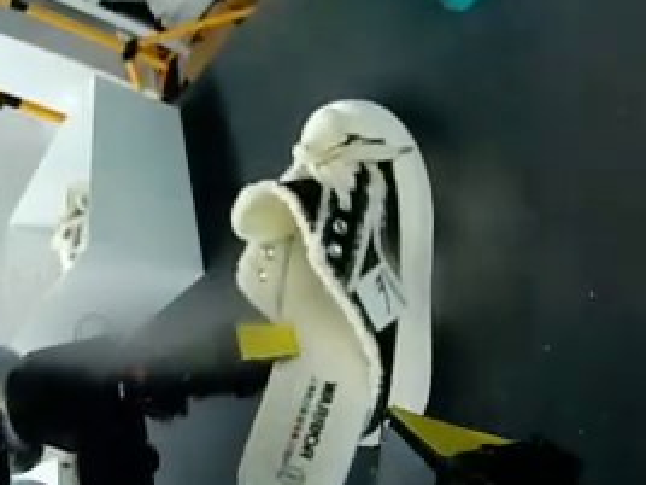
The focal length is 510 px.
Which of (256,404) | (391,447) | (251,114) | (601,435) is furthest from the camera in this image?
(251,114)

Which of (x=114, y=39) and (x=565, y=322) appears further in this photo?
(x=114, y=39)

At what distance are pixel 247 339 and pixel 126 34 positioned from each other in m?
2.510

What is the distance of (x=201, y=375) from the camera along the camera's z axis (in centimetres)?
32.1

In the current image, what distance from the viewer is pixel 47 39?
6.496 feet

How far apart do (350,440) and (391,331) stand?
7.0 centimetres

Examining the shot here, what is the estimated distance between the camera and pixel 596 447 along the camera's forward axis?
24.2 centimetres

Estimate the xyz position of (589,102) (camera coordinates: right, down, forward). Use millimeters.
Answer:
(181, -88, 294)

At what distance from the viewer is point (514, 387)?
0.951ft

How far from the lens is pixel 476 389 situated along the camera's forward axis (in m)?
0.307

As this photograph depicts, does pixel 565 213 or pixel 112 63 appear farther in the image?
pixel 112 63

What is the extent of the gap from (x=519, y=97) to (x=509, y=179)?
0.061 metres

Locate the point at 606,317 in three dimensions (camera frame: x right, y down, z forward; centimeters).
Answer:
(16.7, 4.1, 26.1)

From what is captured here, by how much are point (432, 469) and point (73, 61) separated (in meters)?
2.443

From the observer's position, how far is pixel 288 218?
1.099 ft

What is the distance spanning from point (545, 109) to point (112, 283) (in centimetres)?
45.5

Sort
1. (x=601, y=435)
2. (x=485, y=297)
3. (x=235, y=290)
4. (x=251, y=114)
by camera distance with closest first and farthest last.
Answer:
1. (x=601, y=435)
2. (x=485, y=297)
3. (x=235, y=290)
4. (x=251, y=114)

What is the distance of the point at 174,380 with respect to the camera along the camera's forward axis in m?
0.314

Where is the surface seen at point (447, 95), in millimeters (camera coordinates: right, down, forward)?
(101, -112, 380)

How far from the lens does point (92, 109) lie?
0.562 meters

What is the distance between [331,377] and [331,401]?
15mm

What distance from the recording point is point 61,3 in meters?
2.044

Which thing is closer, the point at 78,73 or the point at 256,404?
the point at 256,404
